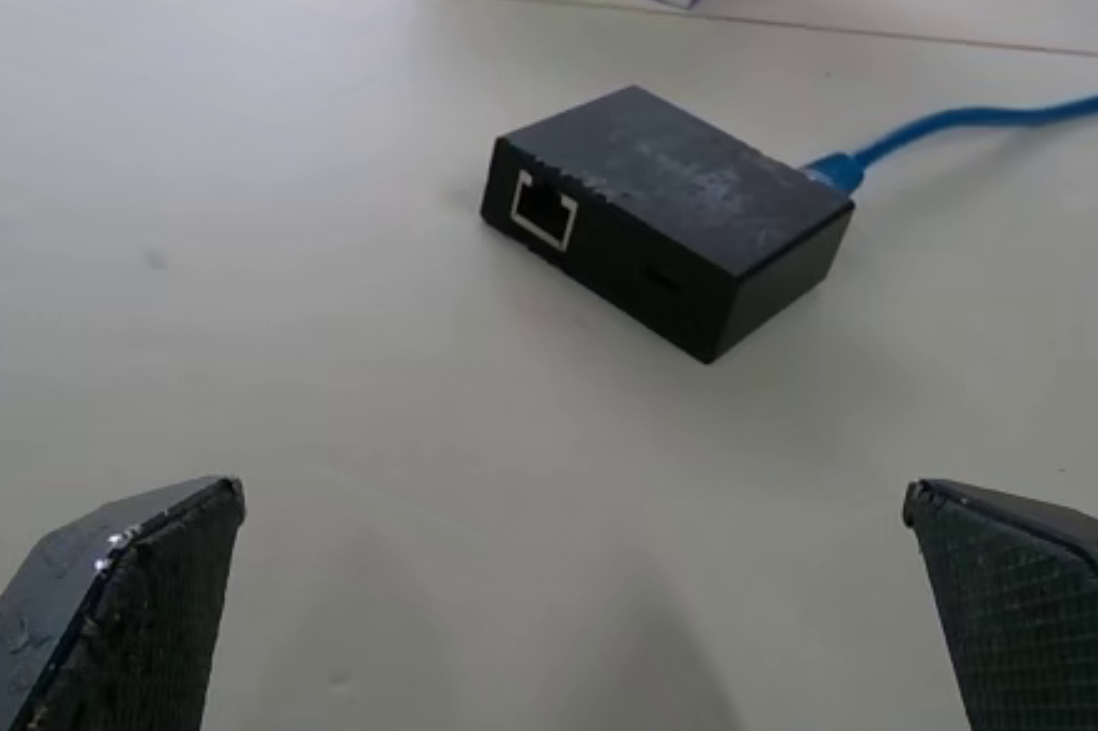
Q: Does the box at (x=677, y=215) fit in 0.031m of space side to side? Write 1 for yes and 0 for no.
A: 0
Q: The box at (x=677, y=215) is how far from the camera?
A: 16.6cm.
